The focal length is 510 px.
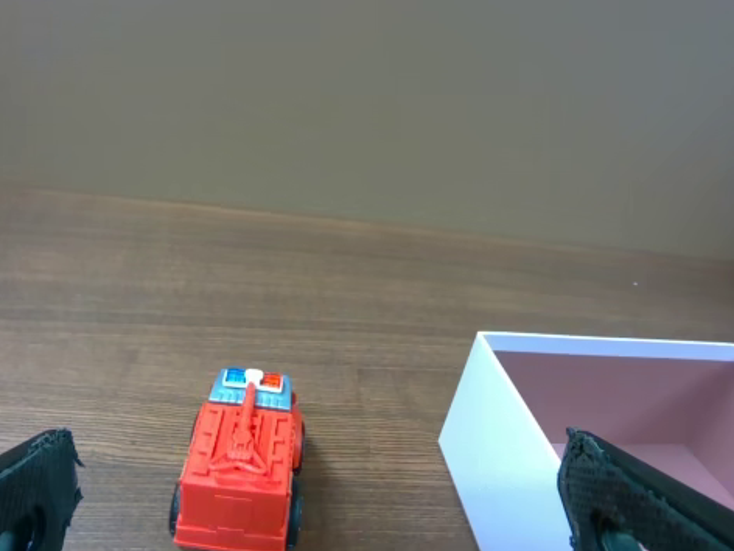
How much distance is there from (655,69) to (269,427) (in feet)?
1.916

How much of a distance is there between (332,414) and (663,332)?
0.369 m

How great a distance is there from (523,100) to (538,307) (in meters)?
0.234

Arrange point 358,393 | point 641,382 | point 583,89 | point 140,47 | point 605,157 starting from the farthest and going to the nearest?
point 605,157, point 583,89, point 140,47, point 358,393, point 641,382

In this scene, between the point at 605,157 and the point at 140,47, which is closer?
the point at 140,47

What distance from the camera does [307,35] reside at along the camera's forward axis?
0.514 m

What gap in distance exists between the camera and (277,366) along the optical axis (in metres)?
0.371

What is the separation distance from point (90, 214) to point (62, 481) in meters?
0.521

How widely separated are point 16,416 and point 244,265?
0.245 m

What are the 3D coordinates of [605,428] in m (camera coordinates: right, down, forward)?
(0.156, 0.101, 0.346)

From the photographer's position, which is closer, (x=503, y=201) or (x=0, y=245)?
(x=0, y=245)

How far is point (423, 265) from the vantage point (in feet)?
1.837

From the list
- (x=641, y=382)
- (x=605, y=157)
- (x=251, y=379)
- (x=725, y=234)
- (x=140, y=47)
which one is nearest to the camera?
(x=251, y=379)

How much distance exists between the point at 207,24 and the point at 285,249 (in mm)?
241

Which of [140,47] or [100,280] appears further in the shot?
[140,47]

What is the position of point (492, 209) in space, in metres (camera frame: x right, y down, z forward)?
(0.155, -0.083, 0.649)

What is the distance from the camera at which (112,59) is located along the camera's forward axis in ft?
1.639

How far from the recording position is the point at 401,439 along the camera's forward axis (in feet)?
1.094

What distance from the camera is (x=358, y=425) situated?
13.25 inches

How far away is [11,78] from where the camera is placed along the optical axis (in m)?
0.495

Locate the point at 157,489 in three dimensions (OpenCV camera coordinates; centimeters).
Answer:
(-11.5, 11.7, 26.6)

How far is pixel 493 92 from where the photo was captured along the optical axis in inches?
22.49

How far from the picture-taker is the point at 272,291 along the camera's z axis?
1.506 ft
